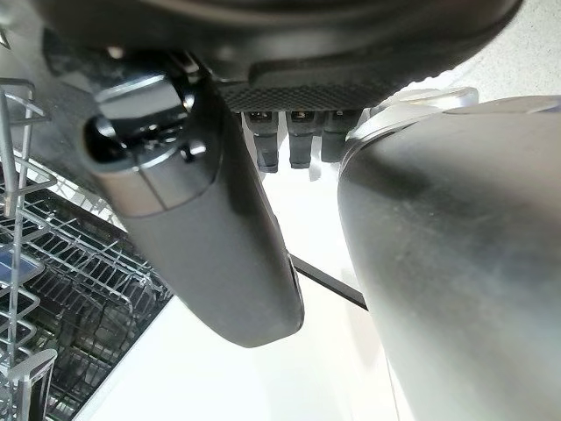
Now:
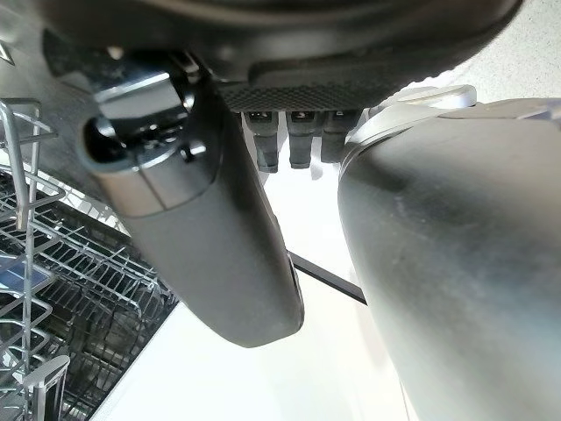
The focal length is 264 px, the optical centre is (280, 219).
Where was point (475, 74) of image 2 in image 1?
[476, 80]
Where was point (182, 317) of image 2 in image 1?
[174, 313]
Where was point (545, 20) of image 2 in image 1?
[547, 28]
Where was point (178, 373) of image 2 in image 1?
[168, 369]
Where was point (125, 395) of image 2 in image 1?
[114, 390]
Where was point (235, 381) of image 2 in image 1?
[226, 378]
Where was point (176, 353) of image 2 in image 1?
[167, 350]
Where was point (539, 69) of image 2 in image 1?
[539, 77]
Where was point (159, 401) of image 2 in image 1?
[148, 397]
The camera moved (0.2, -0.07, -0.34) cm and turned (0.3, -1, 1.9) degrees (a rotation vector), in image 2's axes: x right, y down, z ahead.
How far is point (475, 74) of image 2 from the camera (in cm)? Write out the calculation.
In image 1: (476, 80)
Lens distortion: small
With the camera's turn undone = (476, 80) rotated by (-0.3, 1, -1.9) degrees = (478, 73)
Disparity in x = 478 - 475 = 3 px, too small to triangulate
Depth ~ 55.1 cm
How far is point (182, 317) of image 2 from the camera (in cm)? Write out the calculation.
In image 1: (174, 313)
Lens distortion: small
With the camera's turn undone = (174, 313) rotated by (-0.3, 1, -1.9) degrees = (182, 317)
Disparity in x = 182 - 182 = 0 px, too small to triangulate
Depth ~ 51.1 cm
